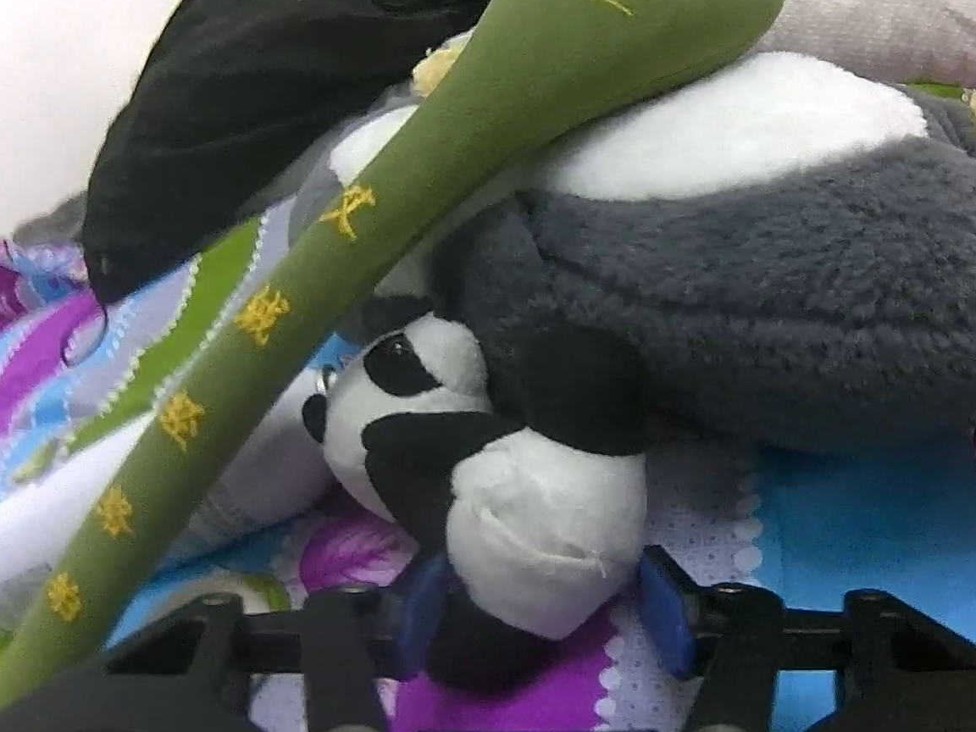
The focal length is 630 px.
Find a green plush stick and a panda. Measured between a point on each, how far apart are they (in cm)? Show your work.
Green plush stick: pixel (629, 2), depth ≈ 15.5 cm
Panda: pixel (535, 503), depth ≈ 14.8 cm
Offset across the image ≈ 14.4 cm
Depth offset = 15.5 - 14.8 = 0.7 cm
Total distance = √(offset across the image² + depth offset²) = √(14.4² + 0.7²) = 14.4 cm
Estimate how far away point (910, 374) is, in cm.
11.2
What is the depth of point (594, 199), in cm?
16.5
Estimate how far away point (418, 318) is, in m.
0.189
